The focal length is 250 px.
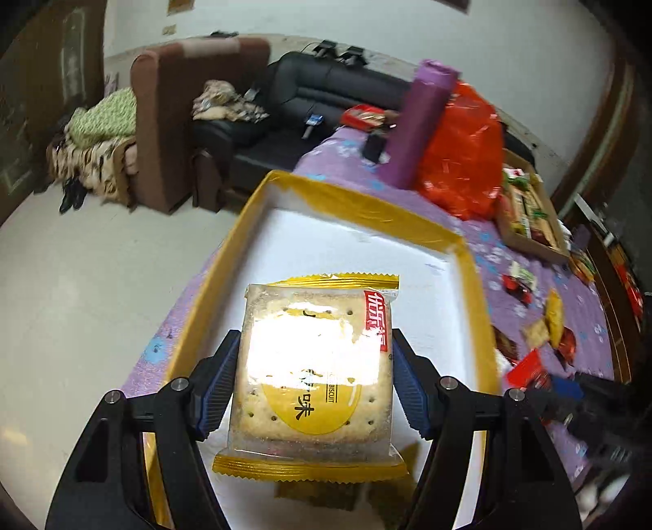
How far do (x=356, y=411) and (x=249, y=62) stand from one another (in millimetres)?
1683

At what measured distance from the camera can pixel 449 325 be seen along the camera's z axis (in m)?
0.22

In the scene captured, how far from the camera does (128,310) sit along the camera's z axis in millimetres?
884

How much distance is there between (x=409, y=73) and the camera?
1.15m

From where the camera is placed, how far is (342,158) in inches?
14.93

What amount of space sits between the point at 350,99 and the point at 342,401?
58.81 inches

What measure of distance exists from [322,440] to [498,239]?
0.44 meters

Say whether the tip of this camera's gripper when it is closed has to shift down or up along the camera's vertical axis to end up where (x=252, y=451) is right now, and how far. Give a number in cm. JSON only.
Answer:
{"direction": "down", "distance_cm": 3.5}

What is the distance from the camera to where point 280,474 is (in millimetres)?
67

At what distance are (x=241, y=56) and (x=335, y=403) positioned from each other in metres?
1.59

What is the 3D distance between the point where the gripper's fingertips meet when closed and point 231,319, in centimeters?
7.6

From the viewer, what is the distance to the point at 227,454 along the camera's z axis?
0.07 m

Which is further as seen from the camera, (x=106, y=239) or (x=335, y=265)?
(x=106, y=239)

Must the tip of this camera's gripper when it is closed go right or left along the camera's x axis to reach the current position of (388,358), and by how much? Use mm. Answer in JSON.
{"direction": "right", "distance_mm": 30}

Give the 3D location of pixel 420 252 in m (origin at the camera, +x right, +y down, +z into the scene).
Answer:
(0.123, -0.017, 0.272)

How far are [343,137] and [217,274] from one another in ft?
1.31

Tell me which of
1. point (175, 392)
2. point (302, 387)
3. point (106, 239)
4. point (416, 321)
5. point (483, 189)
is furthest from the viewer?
point (106, 239)

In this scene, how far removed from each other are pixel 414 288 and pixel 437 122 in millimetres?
255

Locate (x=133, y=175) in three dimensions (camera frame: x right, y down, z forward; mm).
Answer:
(-994, -508, 1057)

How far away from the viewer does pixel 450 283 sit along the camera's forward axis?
0.25 meters

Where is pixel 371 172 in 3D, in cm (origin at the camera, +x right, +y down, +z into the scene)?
(9.1, -15.1, 37.2)

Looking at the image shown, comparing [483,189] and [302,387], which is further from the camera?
[483,189]

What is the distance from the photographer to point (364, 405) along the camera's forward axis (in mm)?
84

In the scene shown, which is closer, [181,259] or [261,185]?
[261,185]

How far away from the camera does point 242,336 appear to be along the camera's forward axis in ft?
0.33

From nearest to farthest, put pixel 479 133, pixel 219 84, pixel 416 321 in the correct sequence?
pixel 416 321
pixel 479 133
pixel 219 84

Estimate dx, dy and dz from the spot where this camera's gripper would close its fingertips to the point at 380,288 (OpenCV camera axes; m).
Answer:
(0.034, -0.024, -0.007)
